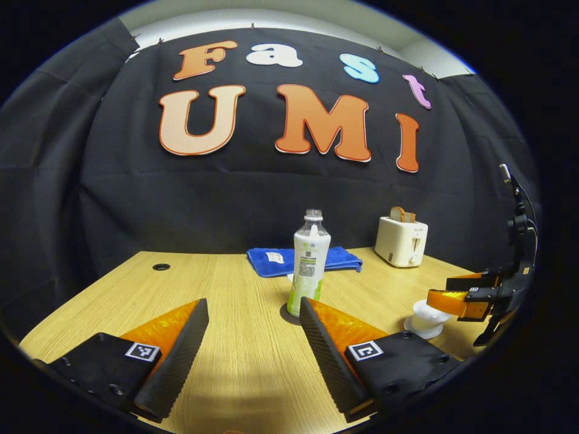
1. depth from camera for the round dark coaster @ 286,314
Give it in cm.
33.4 cm.
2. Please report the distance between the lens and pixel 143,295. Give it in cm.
30.8 cm.
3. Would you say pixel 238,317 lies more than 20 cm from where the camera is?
Yes.
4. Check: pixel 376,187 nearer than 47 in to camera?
Yes.
